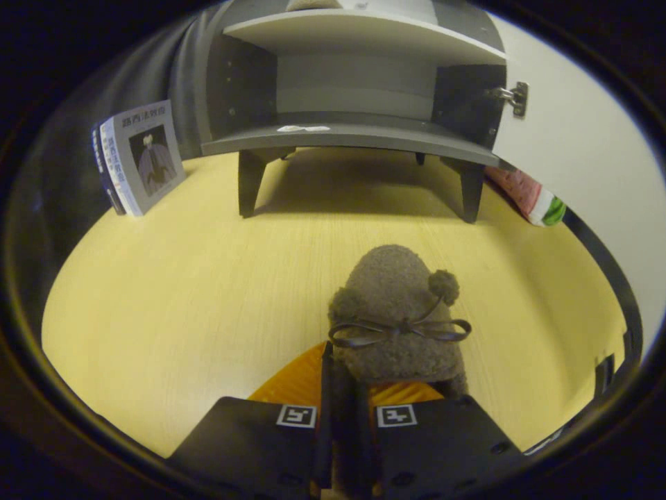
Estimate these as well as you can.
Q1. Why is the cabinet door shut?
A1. It isn't, the door is open.

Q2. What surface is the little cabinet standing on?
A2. A pale yellow wood-look surface.

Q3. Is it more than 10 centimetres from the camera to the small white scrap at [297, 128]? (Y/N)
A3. Y

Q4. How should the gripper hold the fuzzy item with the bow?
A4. Gently, without snagging the bow.

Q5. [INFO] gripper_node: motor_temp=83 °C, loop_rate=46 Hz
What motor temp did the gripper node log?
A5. The gripper node logged a motor temp of 83 °C.

